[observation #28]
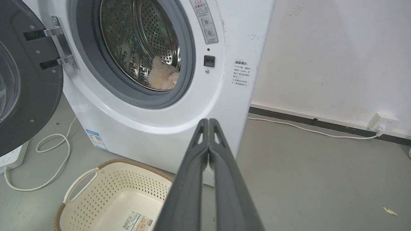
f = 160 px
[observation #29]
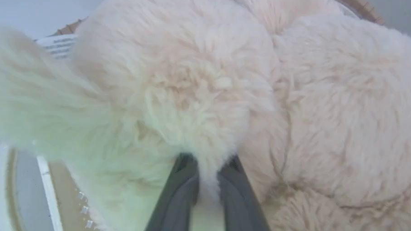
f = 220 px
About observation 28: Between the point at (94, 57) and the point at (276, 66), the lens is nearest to the point at (94, 57).
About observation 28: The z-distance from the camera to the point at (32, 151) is 70.0 centimeters.
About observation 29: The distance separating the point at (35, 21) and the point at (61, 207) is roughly 19.3 centimeters.
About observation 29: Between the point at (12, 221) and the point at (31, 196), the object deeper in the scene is the point at (31, 196).
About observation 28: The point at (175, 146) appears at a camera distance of 49.4 centimeters.
